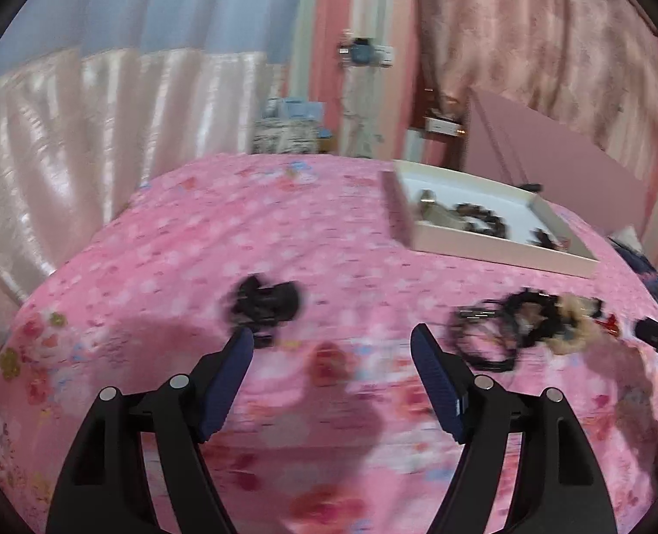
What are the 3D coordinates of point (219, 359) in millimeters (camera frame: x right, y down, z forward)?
(-38, 32, 83)

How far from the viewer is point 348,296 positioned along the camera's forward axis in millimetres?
219

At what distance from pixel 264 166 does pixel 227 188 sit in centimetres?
10.3

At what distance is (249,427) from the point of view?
0.127m

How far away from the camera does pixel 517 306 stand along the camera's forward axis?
0.205 metres

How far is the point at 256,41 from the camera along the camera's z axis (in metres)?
0.436

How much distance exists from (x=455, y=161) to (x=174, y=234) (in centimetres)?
117.3

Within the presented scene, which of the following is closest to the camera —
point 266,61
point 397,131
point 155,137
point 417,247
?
point 417,247

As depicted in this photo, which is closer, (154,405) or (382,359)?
(154,405)

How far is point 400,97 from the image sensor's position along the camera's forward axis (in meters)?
0.944

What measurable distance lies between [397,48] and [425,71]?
0.508 ft

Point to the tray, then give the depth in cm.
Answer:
(495,245), 26.2 cm

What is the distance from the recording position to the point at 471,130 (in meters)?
0.893

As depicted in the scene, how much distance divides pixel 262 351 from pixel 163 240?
0.165 m

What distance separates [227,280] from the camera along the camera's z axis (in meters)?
0.216

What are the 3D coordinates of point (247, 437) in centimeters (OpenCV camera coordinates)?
(-4.5, 9.5, 12.1)

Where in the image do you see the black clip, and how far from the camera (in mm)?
[266, 304], 162 mm

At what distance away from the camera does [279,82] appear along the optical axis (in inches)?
36.35

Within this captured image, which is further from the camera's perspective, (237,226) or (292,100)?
(292,100)
